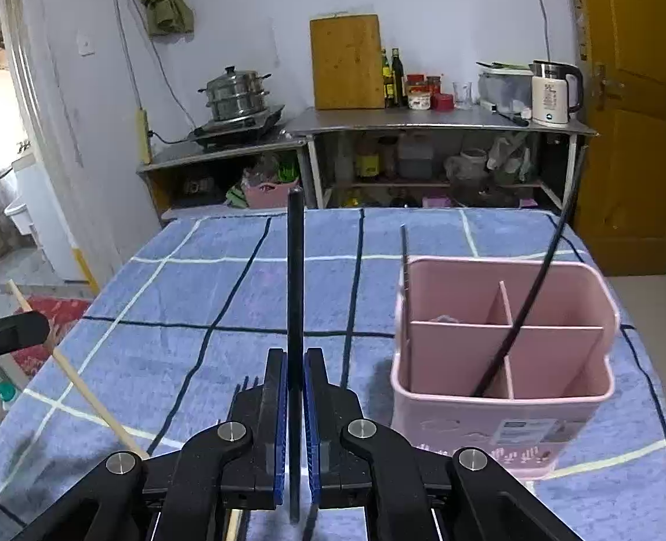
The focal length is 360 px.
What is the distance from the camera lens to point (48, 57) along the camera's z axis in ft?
2.50

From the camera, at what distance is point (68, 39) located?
820 mm

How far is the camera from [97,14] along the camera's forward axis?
0.91m

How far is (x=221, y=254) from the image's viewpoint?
0.55 meters

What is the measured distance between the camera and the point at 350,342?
367mm

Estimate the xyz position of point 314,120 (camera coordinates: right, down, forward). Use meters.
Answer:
(-0.063, -0.590, 1.319)

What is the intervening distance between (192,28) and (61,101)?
80.7 centimetres

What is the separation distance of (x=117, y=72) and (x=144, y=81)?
17.4cm

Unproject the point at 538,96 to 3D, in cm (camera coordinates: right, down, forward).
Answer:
(75.0, -60.7, 100.6)

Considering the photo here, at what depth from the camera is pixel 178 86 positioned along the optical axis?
59.75 inches

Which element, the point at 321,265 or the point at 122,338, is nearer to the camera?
the point at 122,338

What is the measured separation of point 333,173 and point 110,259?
1027 mm

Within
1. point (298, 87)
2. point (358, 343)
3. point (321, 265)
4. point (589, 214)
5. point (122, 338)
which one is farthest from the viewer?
point (298, 87)

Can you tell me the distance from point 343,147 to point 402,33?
0.61 meters

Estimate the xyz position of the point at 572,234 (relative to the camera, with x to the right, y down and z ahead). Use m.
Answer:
(0.394, -0.058, 0.485)

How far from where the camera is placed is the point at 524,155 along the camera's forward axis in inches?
54.38

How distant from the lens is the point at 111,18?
983mm

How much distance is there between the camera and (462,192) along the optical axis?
136.8 centimetres

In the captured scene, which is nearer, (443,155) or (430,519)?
(430,519)

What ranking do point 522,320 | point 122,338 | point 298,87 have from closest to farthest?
point 522,320
point 122,338
point 298,87

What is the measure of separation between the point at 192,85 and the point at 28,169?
99.3cm

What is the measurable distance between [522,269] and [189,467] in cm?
23.9

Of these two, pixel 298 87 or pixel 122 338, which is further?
pixel 298 87
